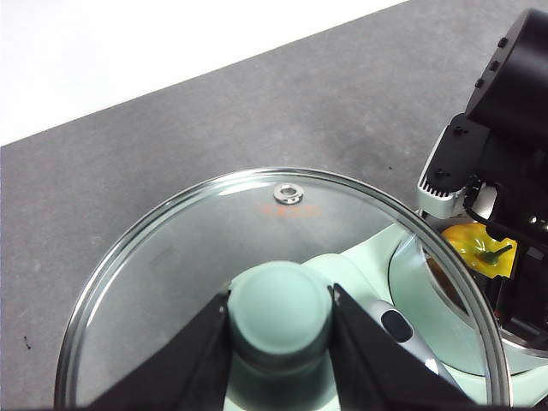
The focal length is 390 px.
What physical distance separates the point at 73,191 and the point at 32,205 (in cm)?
4.8

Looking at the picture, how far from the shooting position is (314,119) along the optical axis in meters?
0.560

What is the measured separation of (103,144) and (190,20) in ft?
0.667

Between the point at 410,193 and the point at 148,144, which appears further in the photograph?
the point at 148,144

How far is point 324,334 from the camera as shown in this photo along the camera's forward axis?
100 mm

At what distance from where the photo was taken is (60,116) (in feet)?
1.737

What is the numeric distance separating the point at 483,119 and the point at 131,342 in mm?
193

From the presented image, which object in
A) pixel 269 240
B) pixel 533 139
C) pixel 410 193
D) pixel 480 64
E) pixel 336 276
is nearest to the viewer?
pixel 269 240

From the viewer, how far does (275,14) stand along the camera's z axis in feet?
1.949

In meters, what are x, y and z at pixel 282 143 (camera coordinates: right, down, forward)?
(0.003, -0.086, 0.534)

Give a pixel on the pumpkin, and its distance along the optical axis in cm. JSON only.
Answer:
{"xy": [478, 245], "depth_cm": 31.8}

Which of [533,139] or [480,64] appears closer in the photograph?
[533,139]

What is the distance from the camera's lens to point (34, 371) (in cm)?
36.9

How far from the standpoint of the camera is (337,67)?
0.624 meters

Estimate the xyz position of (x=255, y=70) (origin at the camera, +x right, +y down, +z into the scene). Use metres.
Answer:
(-0.039, -0.214, 0.616)

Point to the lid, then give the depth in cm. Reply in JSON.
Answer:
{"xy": [189, 248], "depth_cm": 15.5}

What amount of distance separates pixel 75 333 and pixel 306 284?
0.292ft

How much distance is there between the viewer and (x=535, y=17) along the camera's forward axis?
17.4 centimetres

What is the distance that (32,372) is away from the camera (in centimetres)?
36.9
